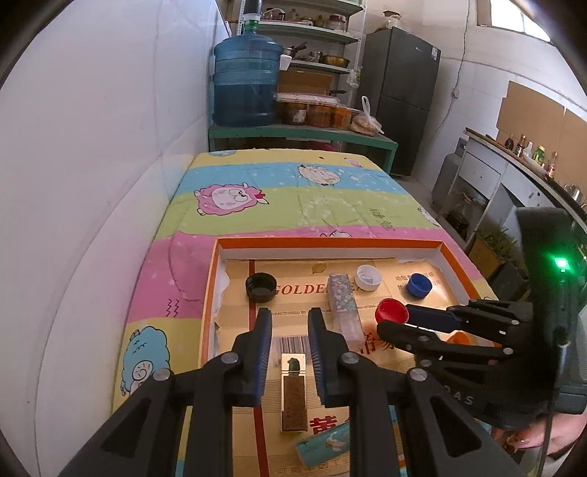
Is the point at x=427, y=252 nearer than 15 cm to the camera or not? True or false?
false
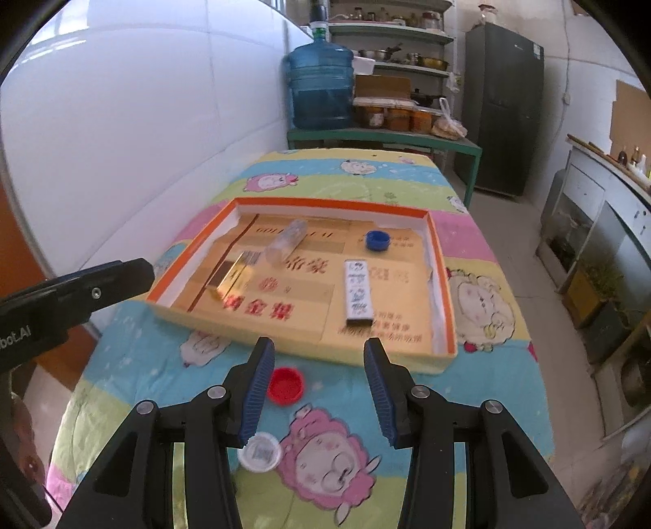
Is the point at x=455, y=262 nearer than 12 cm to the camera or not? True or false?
false
